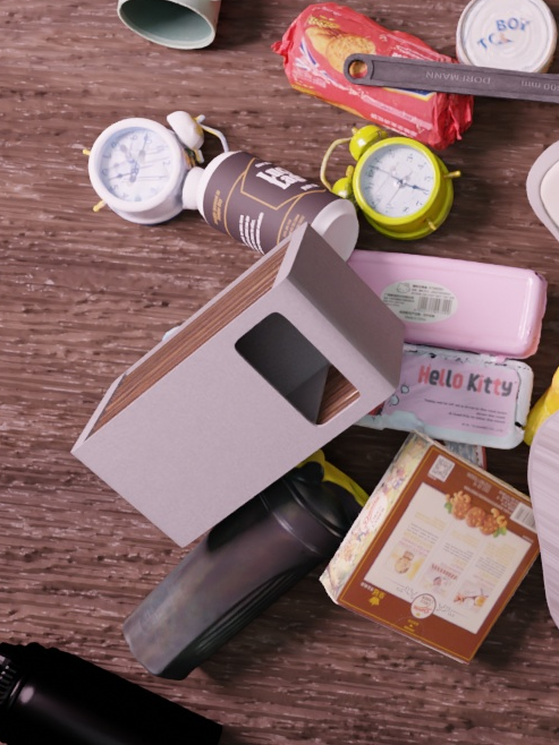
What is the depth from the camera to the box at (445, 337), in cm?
87.0
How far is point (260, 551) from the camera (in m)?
0.814
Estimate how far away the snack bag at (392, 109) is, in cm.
88.3
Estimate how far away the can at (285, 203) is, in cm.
87.0
